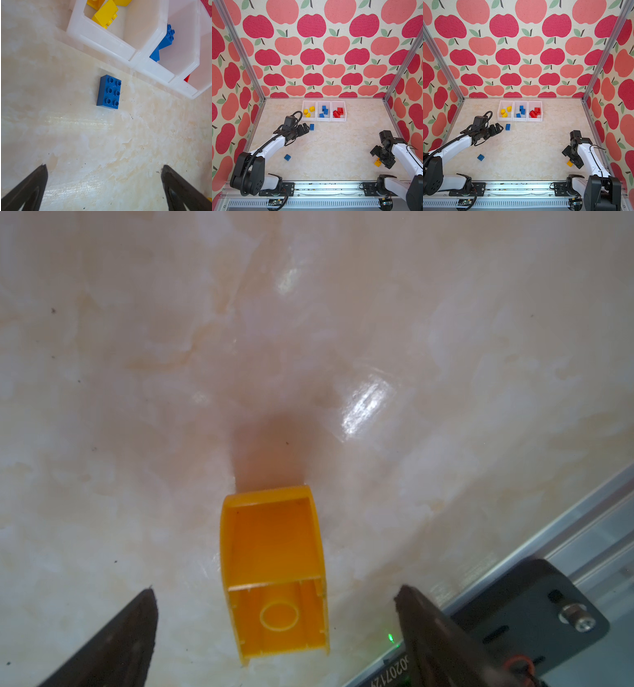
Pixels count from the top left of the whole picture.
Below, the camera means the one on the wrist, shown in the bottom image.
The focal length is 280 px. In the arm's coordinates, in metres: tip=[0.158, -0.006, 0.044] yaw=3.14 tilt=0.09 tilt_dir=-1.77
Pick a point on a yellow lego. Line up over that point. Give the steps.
Yellow lego: at (274, 574)
Going straight down, the gripper lands at: (274, 603)
Gap right in the image ≈ 0.000 m
Gap up in the image ≈ 0.016 m
Image right, in the arm's axes = (cos(yaw), sin(yaw)) = (cos(3.14), sin(3.14)) = (-1.000, 0.002)
Image up, in the arm's axes = (-sin(yaw), cos(yaw)) = (-0.002, -1.000)
Move = gap right * image right + gap up * image up = 0.000 * (-1.000, 0.002) + 0.016 * (-0.002, -1.000) = (0.000, -0.016) m
Goal = tip + move = (0.158, -0.006) + (0.000, -0.016) = (0.158, -0.022) m
Distance to move = sqrt(0.000^2 + (-0.016)^2) = 0.016 m
Lined up already (within 0.02 m)? 0.016 < 0.02, so yes
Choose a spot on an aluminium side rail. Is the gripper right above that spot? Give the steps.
Aluminium side rail: at (581, 528)
Going straight down, the gripper lands at: (274, 603)
Gap right in the image ≈ 0.156 m
Gap up in the image ≈ -0.006 m, after correcting for the viewing angle (in raw pixels, the point is above the landing spot)
Image right, in the arm's axes = (cos(yaw), sin(yaw)) = (cos(3.14), sin(3.14)) = (-1.000, 0.002)
Image up, in the arm's axes = (-sin(yaw), cos(yaw)) = (-0.002, -1.000)
Move = gap right * image right + gap up * image up = 0.156 * (-1.000, 0.002) + (-0.006) * (-0.002, -1.000) = (-0.156, 0.006) m
Goal = tip + move = (0.158, -0.006) + (-0.156, 0.006) = (0.002, 0.000) m
Distance to move = sqrt((-0.156)^2 + 0.006^2) = 0.156 m
Lined up (within 0.02 m)? 0.156 >= 0.02, so no
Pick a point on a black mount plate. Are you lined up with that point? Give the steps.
Black mount plate: at (520, 616)
Going straight down, the gripper lands at: (274, 603)
Gap right in the image ≈ 0.130 m
Gap up in the image ≈ -0.051 m
Image right, in the arm's axes = (cos(yaw), sin(yaw)) = (cos(3.14), sin(3.14)) = (-1.000, 0.002)
Image up, in the arm's axes = (-sin(yaw), cos(yaw)) = (-0.002, -1.000)
Move = gap right * image right + gap up * image up = 0.130 * (-1.000, 0.002) + (-0.051) * (-0.002, -1.000) = (-0.130, 0.051) m
Goal = tip + move = (0.158, -0.006) + (-0.130, 0.051) = (0.028, 0.045) m
Distance to move = sqrt((-0.130)^2 + 0.051^2) = 0.140 m
Lined up (within 0.02 m)? 0.140 >= 0.02, so no
